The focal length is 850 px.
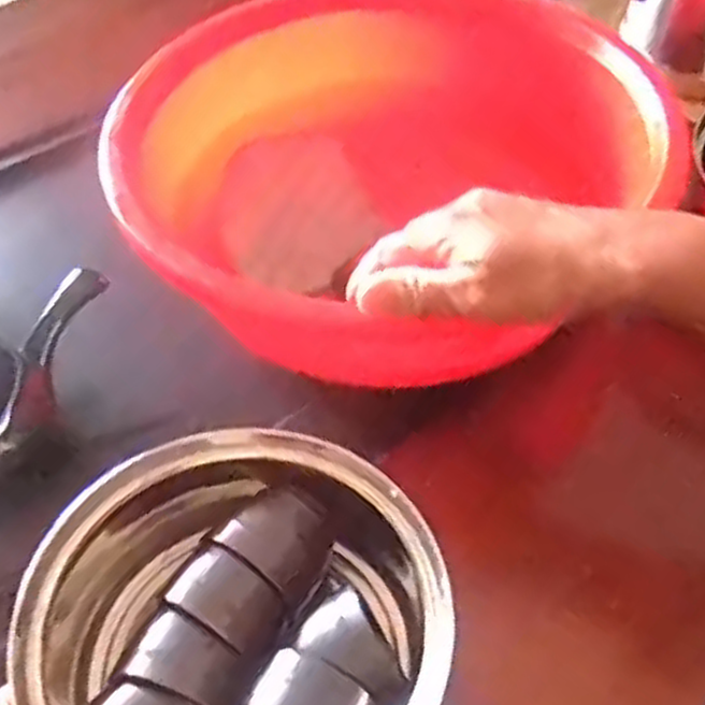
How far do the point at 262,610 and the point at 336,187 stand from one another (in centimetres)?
33.1

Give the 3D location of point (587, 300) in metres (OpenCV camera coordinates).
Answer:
(0.101, -0.022, 0.365)

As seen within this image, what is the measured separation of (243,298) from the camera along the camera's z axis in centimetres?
42.6

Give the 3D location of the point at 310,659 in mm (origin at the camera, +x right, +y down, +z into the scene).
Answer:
(-16, 117, 323)

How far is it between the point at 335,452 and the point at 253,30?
394 millimetres

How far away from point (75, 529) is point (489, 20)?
0.440 metres

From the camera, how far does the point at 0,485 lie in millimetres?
471

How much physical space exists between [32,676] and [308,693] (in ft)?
0.340

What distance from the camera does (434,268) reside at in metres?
0.384

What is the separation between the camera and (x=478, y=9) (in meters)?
0.594

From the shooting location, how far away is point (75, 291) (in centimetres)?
51.9

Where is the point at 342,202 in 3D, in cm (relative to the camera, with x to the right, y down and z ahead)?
(-0.7, -10.3, 58.5)

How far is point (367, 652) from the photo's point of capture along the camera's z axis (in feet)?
1.067

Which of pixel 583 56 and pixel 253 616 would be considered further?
pixel 583 56

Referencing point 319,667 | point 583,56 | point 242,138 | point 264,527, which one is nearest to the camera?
point 319,667

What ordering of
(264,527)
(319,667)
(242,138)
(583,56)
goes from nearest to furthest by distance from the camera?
(319,667) → (264,527) → (583,56) → (242,138)

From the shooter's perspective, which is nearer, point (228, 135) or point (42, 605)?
point (42, 605)

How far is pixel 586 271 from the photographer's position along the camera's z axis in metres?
0.361

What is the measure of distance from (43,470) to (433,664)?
0.275 m

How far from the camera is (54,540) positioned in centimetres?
34.6

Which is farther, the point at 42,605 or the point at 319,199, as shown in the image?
the point at 319,199

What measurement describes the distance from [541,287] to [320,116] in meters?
0.307

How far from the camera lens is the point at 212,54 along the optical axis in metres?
0.640
